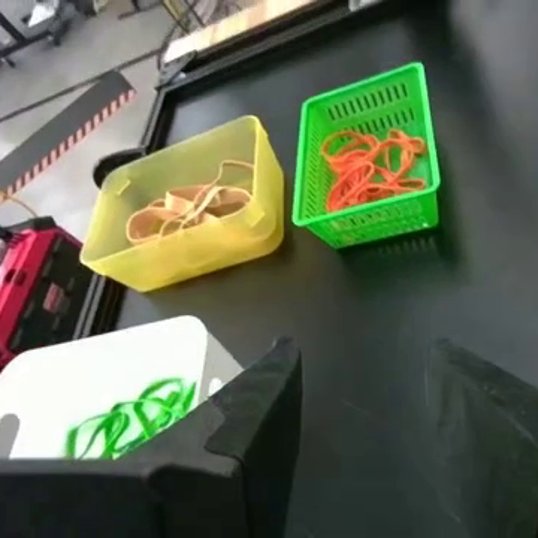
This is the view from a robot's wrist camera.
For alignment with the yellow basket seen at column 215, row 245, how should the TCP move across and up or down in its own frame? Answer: left 10.4 centimeters, down 6.8 centimeters
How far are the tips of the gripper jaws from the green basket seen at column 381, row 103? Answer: 38.1 centimeters
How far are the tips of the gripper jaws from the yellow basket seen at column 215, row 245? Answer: 33.8 centimeters
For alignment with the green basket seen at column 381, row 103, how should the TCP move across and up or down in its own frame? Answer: right 4.4 centimeters, up 5.0 centimeters
